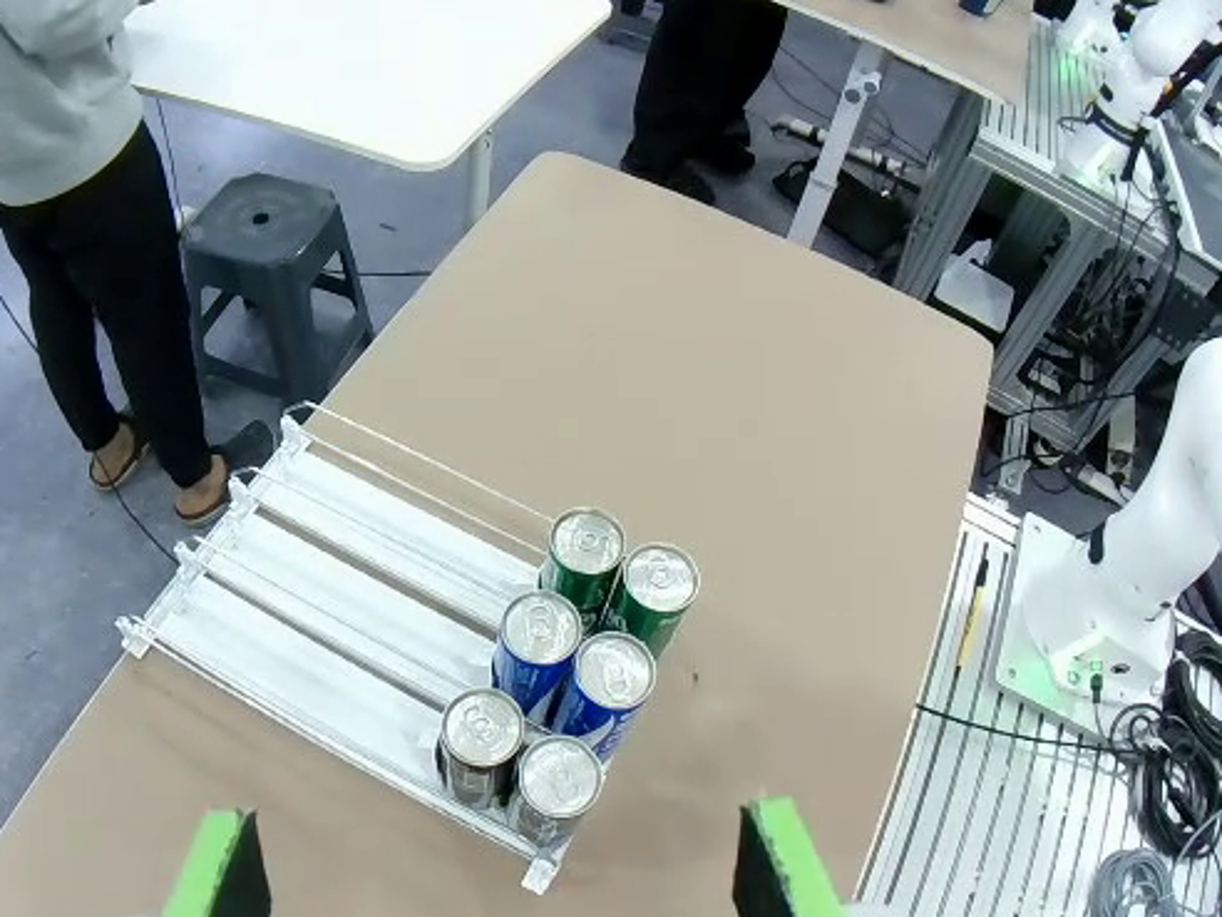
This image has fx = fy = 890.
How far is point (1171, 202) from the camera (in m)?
1.39
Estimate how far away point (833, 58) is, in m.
2.99
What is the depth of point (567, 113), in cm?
264.4
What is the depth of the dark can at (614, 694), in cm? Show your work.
Physical span ≈ 4.5 cm
Opposite edges: (575, 672), (637, 708)
Span in pixels = √((637 − 575)² + (708 − 672)²) = 72 px
Depth = focal length × physical span / span in pixels = 890 × 4.5 / 72 = 55.6 cm
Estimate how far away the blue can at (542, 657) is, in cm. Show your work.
Physical span ≈ 4.8 cm
Opposite edges: (496, 640), (568, 667)
Span in pixels = √((568 − 496)² + (667 − 640)²) = 77 px
Depth = focal length × physical span / span in pixels = 890 × 4.8 / 77 = 55.5 cm
